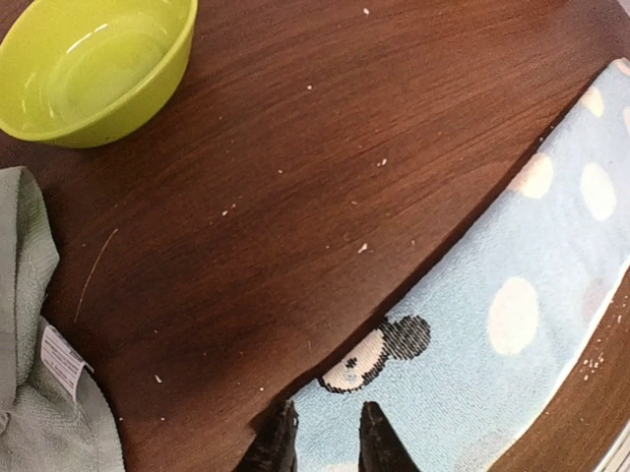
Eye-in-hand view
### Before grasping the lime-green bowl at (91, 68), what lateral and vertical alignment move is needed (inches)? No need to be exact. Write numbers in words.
left: five inches, up: five inches

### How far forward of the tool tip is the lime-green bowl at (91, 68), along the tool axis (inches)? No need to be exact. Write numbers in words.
four inches

